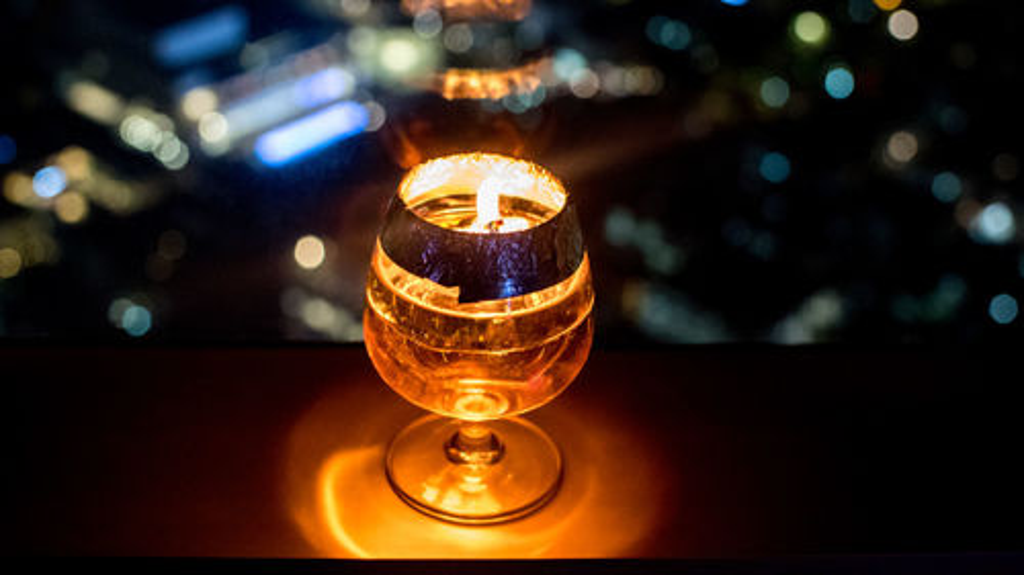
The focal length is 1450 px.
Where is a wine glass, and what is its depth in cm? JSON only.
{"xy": [478, 330], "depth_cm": 46.7}
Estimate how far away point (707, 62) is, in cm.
59.5
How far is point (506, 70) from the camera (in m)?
0.577
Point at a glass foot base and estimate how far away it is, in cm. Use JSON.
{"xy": [474, 479], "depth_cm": 52.3}
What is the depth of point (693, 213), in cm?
64.2
